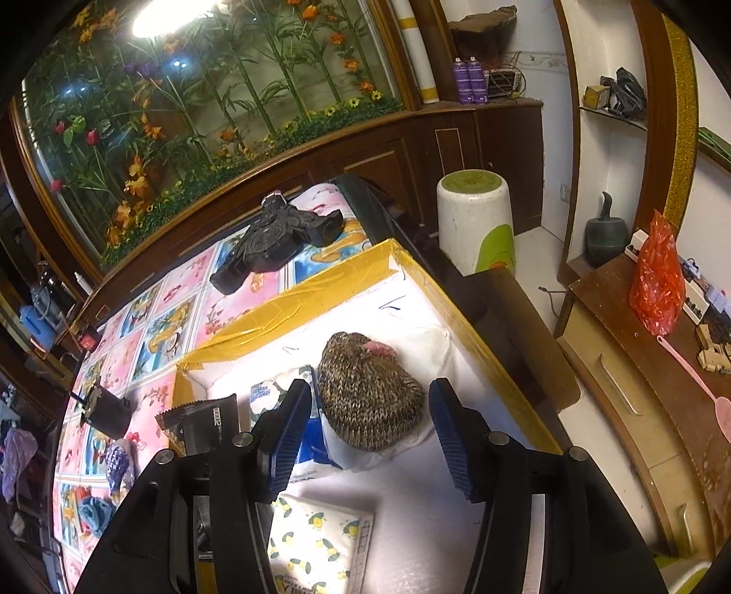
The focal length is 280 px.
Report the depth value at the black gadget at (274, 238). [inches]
about 13.1 in
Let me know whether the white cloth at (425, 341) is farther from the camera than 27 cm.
no
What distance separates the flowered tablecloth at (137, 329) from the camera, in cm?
about 38.1 cm
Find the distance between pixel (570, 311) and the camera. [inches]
about 27.6 in
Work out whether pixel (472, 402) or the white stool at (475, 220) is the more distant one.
the white stool at (475, 220)
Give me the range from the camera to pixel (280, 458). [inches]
about 3.0 in
